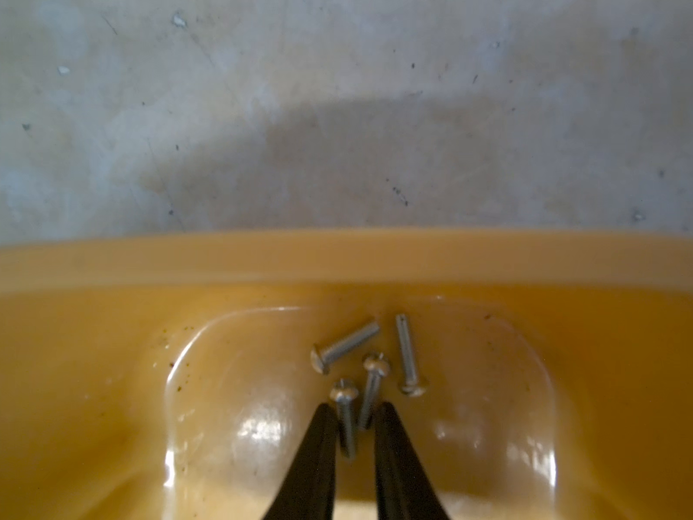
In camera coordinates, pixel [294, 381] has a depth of 90 mm.
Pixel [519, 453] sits 91 mm from the camera.
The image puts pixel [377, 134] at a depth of 94 mm.
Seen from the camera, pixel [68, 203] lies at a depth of 96 mm.
